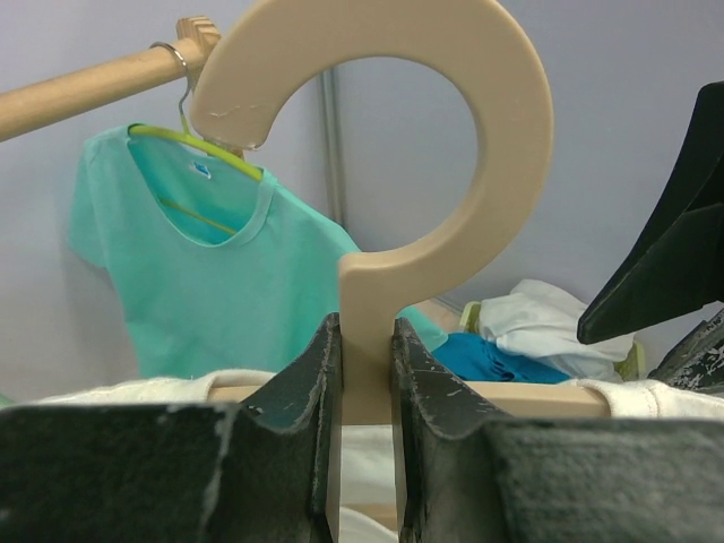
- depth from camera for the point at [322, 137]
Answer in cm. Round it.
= 94
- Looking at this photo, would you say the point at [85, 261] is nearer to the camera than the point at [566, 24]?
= no
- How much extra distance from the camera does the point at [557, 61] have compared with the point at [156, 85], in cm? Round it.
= 22
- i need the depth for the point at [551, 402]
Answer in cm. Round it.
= 15
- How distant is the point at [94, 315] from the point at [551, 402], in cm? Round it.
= 77
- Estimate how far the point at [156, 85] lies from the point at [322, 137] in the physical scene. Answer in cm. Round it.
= 58
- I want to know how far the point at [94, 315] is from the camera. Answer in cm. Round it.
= 73
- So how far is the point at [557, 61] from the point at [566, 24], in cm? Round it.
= 5
